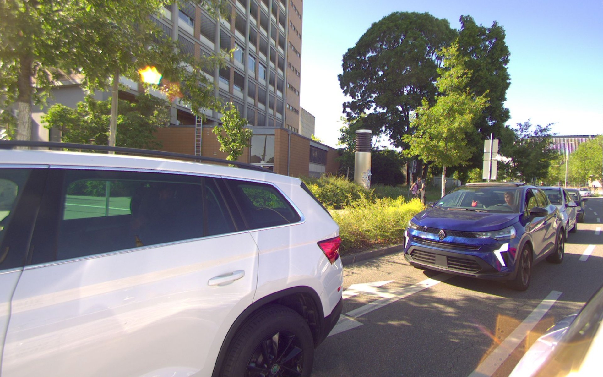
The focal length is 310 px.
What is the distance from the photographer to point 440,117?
1116 cm

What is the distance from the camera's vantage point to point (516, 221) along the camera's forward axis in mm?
4612

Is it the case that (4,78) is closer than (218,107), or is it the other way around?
(4,78)

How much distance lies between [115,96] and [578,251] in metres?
10.1

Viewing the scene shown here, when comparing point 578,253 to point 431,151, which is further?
point 431,151

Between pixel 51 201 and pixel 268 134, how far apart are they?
22.9 metres

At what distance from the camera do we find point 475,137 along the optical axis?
27967mm

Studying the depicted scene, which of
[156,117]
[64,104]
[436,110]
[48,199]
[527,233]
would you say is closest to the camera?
[48,199]

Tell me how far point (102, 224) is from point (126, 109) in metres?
22.6

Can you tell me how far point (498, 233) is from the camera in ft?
14.6

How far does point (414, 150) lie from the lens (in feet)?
38.5

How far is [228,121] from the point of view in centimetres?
1724

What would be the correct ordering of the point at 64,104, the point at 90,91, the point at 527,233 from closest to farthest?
the point at 527,233 < the point at 90,91 < the point at 64,104

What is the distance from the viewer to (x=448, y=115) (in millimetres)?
11113

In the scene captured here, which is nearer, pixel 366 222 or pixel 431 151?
pixel 366 222

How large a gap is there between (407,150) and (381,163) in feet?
95.8

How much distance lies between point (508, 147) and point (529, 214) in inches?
661

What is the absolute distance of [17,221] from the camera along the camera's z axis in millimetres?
2111

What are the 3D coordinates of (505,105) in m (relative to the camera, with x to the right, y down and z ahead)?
(18.96, -6.98, 28.43)

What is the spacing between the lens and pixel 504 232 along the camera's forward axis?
4.46m

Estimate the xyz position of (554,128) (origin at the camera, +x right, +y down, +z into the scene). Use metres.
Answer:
(22.29, -4.73, 26.99)

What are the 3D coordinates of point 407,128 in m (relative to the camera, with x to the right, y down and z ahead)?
(10.85, -5.38, 30.62)

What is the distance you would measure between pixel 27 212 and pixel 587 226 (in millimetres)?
17016
